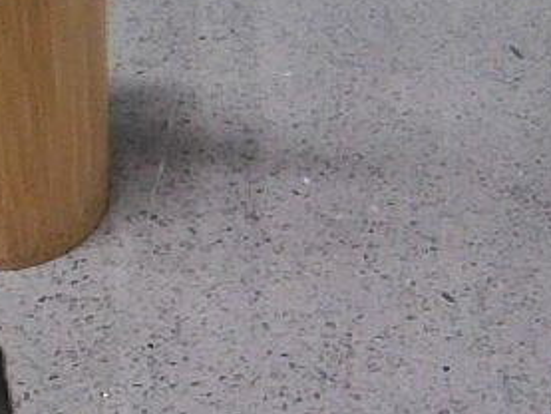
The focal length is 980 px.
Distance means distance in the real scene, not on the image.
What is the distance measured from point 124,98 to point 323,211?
11.0cm

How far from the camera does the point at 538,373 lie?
0.365 m

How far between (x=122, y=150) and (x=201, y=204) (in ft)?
0.152

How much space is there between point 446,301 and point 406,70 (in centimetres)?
14.5

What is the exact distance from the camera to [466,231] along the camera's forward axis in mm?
412

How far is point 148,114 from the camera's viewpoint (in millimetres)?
443

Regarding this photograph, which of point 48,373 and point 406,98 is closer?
point 48,373

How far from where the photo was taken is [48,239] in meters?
0.367

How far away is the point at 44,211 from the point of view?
35.4cm

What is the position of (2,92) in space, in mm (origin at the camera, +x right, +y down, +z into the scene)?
(-86, -36, 308)

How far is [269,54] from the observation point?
1.582 ft

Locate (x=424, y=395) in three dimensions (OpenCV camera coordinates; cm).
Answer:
(5.3, 6.6, 35.4)

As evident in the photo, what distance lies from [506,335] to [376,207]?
3.01 inches

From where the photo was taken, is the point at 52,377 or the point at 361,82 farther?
the point at 361,82

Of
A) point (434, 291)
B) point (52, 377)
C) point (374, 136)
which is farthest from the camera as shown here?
point (374, 136)

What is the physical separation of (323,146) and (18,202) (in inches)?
5.84

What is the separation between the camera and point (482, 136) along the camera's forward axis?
45.5 cm

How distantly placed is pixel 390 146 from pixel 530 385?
0.427ft

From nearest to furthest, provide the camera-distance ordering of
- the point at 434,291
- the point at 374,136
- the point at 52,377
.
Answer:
the point at 52,377 < the point at 434,291 < the point at 374,136

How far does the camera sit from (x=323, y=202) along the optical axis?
41.5cm

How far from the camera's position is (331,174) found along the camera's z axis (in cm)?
42.7

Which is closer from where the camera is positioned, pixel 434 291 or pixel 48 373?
pixel 48 373

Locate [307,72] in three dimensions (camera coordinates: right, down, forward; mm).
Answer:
(16, -66, 475)
